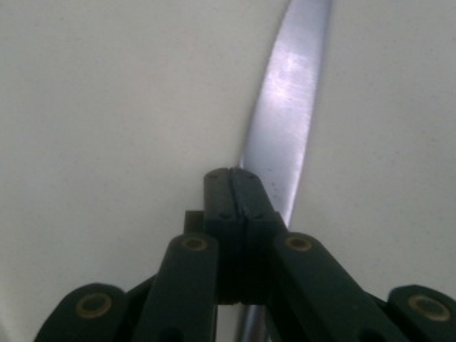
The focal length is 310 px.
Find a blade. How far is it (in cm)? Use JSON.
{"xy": [277, 136], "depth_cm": 11.2}
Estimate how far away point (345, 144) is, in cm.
11.0
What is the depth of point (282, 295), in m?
0.065
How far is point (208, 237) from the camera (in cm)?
7.1
